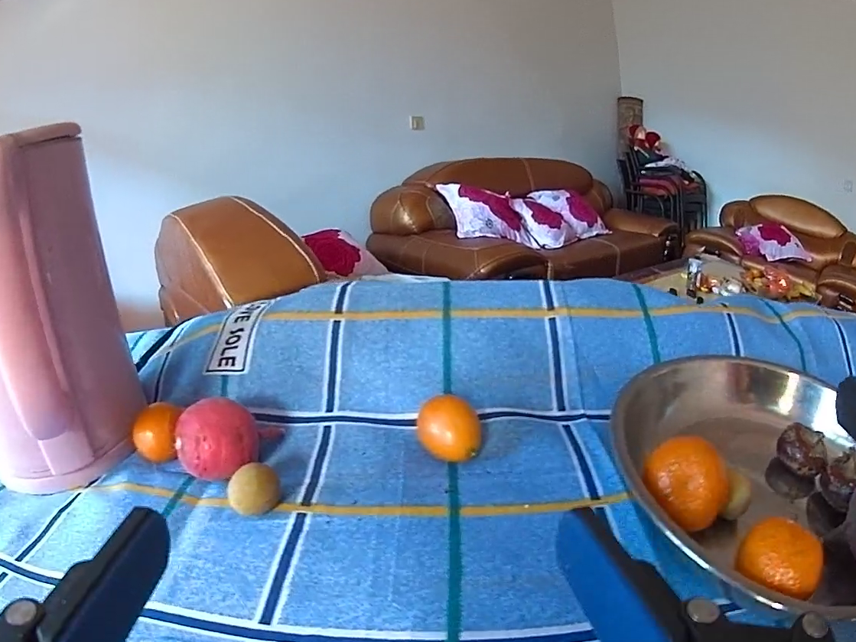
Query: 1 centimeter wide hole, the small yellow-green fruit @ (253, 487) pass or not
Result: Nope
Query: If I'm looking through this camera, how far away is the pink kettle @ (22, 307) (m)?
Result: Approximately 0.170 meters
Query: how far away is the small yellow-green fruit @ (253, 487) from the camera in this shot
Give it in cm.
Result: Approximately 23.0 centimeters
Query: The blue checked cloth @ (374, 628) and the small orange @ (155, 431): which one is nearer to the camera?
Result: The blue checked cloth
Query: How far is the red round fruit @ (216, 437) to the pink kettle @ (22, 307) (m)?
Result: Approximately 0.126 meters
